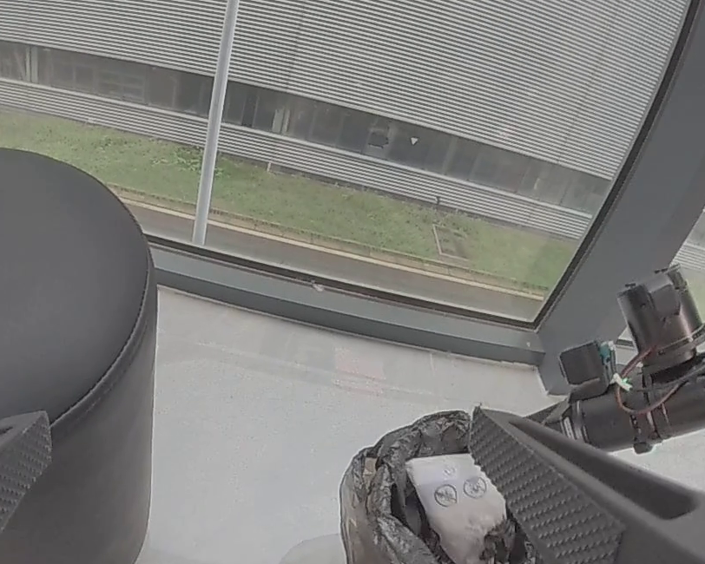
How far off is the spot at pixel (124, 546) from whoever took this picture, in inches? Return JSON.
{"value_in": 14}
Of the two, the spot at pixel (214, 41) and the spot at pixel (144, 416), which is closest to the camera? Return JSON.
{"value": "spot at pixel (144, 416)"}
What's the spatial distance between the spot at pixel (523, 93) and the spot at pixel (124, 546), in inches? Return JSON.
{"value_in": 33}
